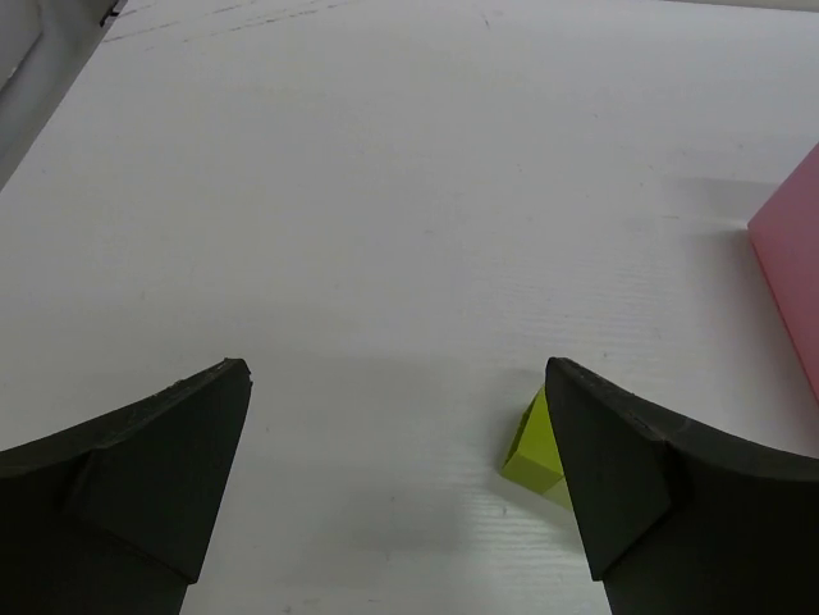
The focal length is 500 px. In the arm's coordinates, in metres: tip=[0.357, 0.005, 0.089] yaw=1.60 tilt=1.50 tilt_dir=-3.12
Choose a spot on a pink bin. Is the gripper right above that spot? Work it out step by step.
Pink bin: at (787, 269)
Spot straight below the gripper: (390, 457)
Offset right in the picture: about 0.205 m
Offset up in the picture: about 0.093 m
Picture right, in the arm's axes = (cos(yaw), sin(yaw)) = (cos(1.60), sin(1.60)) = (-0.029, 1.000)
Picture up, in the arm's axes = (-sin(yaw), cos(yaw)) = (-1.000, -0.029)
Move = offset right * picture right + offset up * picture up = 0.205 * (-0.029, 1.000) + 0.093 * (-1.000, -0.029) = (-0.099, 0.202) m
Goal = tip + move = (0.357, 0.005) + (-0.099, 0.202) = (0.258, 0.207) m
Length of the move = sqrt((-0.099)^2 + 0.202^2) = 0.225 m
Lined up (within 0.02 m)? 0.225 >= 0.02, so no
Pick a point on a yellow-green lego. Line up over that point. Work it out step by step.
Yellow-green lego: at (527, 446)
Spot straight below the gripper: (390, 457)
Offset right in the picture: about 0.052 m
Offset up in the picture: about -0.004 m
Picture right, in the arm's axes = (cos(yaw), sin(yaw)) = (cos(1.60), sin(1.60)) = (-0.029, 1.000)
Picture up, in the arm's axes = (-sin(yaw), cos(yaw)) = (-1.000, -0.029)
Move = offset right * picture right + offset up * picture up = 0.052 * (-0.029, 1.000) + (-0.004) * (-1.000, -0.029) = (0.002, 0.052) m
Goal = tip + move = (0.357, 0.005) + (0.002, 0.052) = (0.359, 0.057) m
Length of the move = sqrt(0.002^2 + 0.052^2) = 0.052 m
Lined up already (within 0.02 m)? 0.052 >= 0.02, so no
